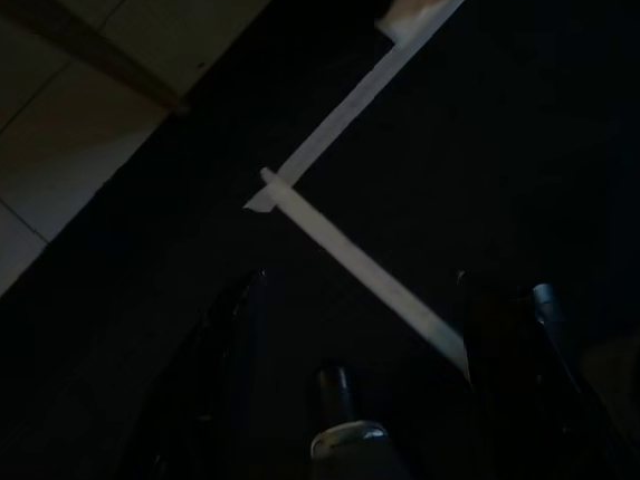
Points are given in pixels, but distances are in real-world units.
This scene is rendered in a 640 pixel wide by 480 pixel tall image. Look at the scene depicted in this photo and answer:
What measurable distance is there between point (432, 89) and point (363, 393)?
456 mm

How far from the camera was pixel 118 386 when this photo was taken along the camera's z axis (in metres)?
0.669

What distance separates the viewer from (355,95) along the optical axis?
673 mm

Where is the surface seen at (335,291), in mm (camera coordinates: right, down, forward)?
(24, 75, 661)

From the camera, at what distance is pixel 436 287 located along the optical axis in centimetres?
65.6

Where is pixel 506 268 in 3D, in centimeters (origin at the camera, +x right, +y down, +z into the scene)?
(27.1, 4.1, 65.7)

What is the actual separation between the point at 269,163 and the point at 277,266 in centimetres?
15.1

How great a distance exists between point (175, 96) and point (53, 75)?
8.43 inches

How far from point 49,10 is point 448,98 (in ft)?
1.673

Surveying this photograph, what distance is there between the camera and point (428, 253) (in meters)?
0.658

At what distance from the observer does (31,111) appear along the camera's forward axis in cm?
69.3

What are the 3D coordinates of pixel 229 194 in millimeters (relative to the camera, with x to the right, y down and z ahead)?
(-132, -66, 671)

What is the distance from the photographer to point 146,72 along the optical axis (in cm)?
58.5

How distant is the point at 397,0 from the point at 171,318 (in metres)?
0.584

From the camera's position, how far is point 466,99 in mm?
672

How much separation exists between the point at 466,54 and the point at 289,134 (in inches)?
11.52

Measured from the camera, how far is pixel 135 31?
0.689 meters

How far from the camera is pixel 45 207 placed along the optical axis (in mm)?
685
